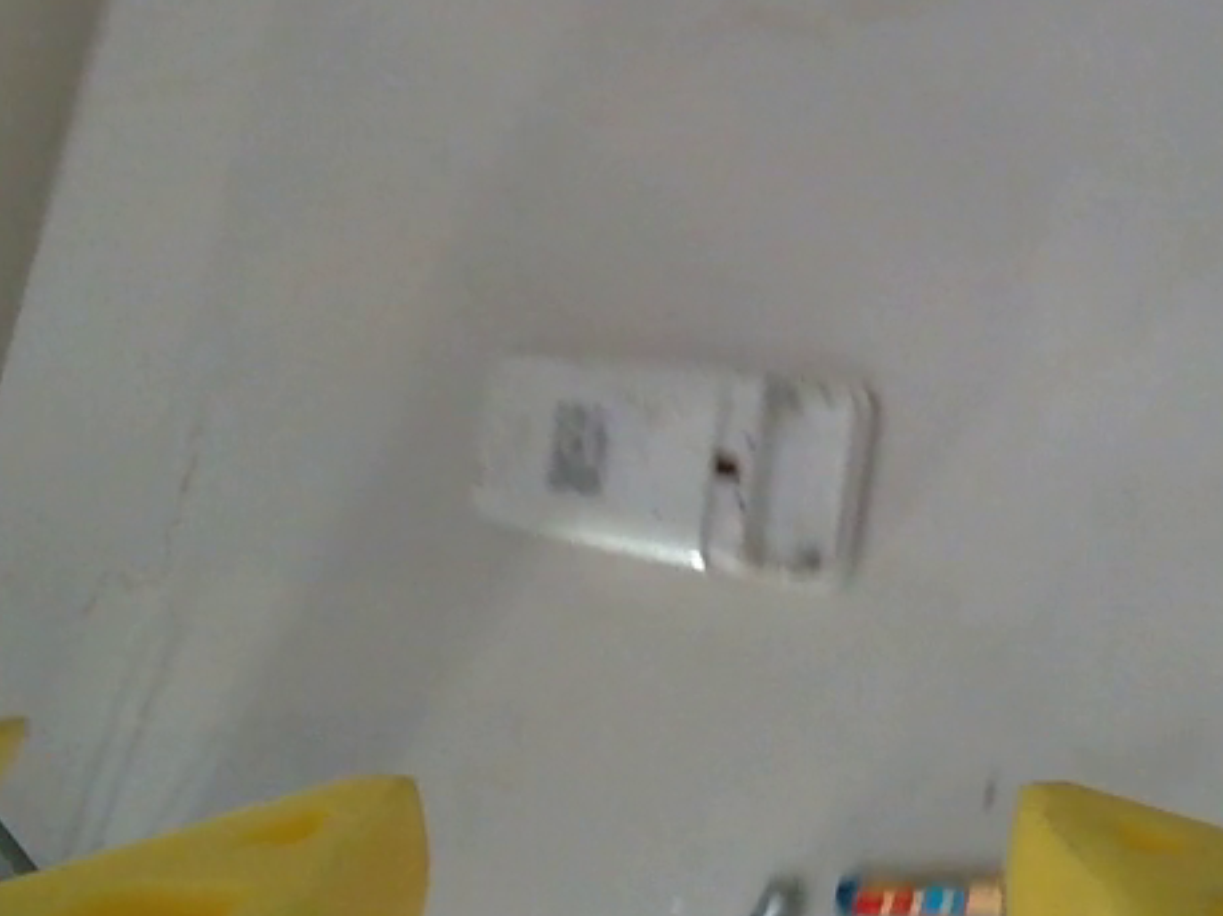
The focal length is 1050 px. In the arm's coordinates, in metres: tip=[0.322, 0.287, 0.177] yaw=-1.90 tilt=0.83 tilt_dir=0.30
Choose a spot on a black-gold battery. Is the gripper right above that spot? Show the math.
Black-gold battery: at (775, 914)
Going straight down, the gripper lands at: (1120, 719)
Gap right in the picture ~ -0.084 m
Gap up in the picture ~ -0.051 m
Picture right, in the arm's axes = (cos(yaw), sin(yaw)) = (cos(-1.90), sin(-1.90)) = (-0.323, -0.946)
Picture up, in the arm's axes = (-sin(yaw), cos(yaw)) = (0.946, -0.323)
Move = gap right * picture right + gap up * picture up = -0.084 * (-0.323, -0.946) + (-0.051) * (0.946, -0.323) = (-0.021, 0.096) m
New position = tip + move = (0.322, 0.287) + (-0.021, 0.096) = (0.301, 0.383) m
Length of the move = sqrt((-0.021)**2 + 0.096**2) = 0.098 m
Lined up (within 0.02 m)? 0.098 >= 0.02, so no
